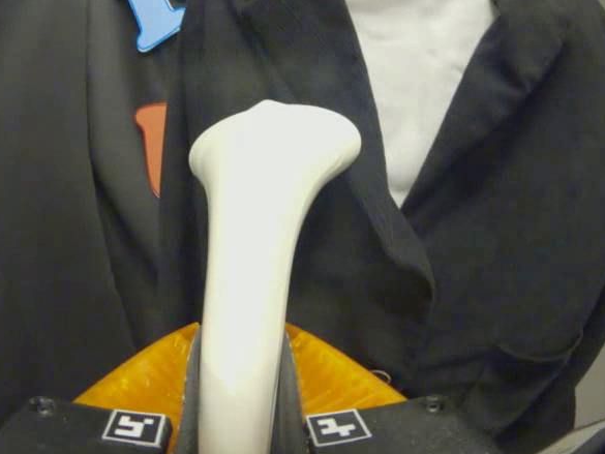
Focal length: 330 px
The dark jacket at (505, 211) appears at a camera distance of 19.0 centimeters.
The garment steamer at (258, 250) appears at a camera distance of 12.7 centimeters.
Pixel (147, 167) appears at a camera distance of 74.1 centimeters.
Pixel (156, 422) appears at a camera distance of 6.4 centimeters.
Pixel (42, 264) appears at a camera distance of 64.6 centimeters.
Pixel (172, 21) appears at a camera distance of 59.1 centimeters.
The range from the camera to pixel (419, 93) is 19.4 centimeters.
